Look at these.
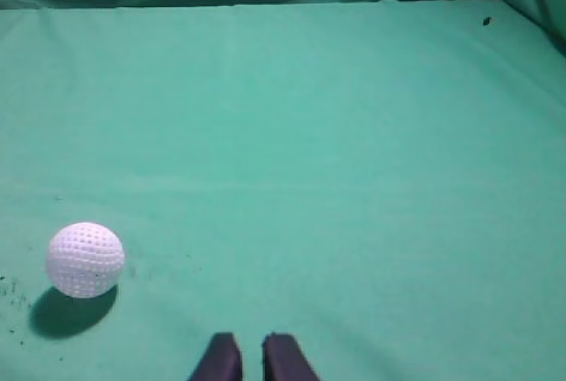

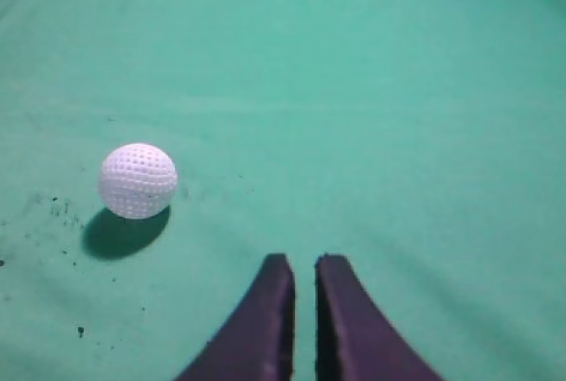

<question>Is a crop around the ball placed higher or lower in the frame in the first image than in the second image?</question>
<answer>Lower.</answer>
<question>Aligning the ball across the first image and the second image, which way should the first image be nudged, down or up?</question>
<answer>Up.</answer>
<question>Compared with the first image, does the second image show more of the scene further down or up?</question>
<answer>Down.</answer>
